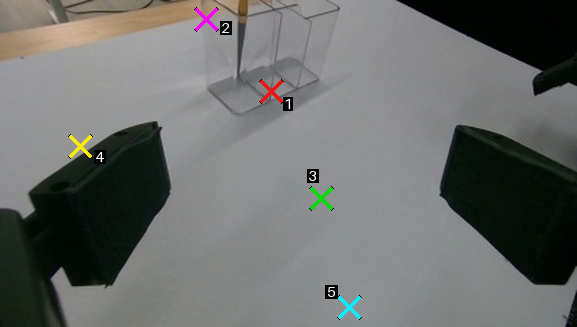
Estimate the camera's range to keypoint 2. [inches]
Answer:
10.1 in.
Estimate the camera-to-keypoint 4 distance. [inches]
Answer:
9.6 in.
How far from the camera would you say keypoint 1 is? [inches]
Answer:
12.1 in.
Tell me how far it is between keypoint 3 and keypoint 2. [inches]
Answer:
7.2 in.
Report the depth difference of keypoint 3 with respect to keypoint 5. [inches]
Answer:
2.1 in.
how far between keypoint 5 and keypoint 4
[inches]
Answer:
9.6 in.
